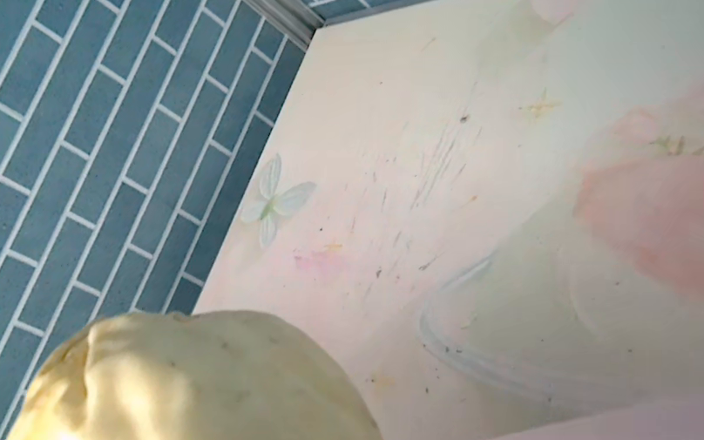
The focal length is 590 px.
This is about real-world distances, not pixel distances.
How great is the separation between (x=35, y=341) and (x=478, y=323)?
0.46 meters

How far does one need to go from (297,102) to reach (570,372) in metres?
0.42

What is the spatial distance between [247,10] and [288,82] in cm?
10.7

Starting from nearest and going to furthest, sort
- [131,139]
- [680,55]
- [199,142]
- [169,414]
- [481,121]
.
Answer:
[169,414] < [680,55] < [481,121] < [131,139] < [199,142]

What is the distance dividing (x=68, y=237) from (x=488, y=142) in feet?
1.44

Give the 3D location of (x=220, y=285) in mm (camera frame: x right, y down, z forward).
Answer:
(-151, 70, 654)

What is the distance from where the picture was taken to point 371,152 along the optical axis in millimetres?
578

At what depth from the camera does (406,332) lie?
466mm

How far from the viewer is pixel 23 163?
56.8 centimetres

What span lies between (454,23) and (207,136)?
31.5cm

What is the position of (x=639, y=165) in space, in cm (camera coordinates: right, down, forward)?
(16.4, -3.2, 41.0)

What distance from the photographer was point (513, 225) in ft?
1.47

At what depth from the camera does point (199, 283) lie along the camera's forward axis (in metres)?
0.74

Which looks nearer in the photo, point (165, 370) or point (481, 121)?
point (165, 370)

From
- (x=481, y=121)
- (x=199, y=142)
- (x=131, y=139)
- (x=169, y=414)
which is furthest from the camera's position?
(x=199, y=142)

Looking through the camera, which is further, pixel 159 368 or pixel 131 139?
pixel 131 139

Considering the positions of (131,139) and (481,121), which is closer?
(481,121)

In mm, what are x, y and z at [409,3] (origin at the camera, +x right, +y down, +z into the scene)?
(54, -220, 668)

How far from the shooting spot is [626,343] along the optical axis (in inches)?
14.60

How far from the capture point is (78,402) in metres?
0.09

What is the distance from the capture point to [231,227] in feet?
2.25

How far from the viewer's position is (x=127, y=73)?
2.097ft

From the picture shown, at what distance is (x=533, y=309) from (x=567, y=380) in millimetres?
45
